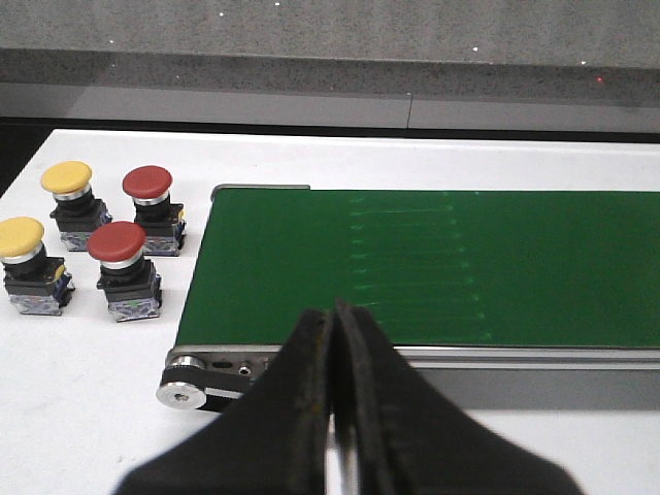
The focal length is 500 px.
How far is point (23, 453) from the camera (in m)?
0.319
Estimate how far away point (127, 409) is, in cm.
34.2
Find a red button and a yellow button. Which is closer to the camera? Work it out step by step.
Red button: pixel (116, 241), depth ≈ 35.6 cm
Yellow button: pixel (65, 177), depth ≈ 40.8 cm
Compare the depths: 35.6 < 40.8
Closer: red button
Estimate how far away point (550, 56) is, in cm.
53.4
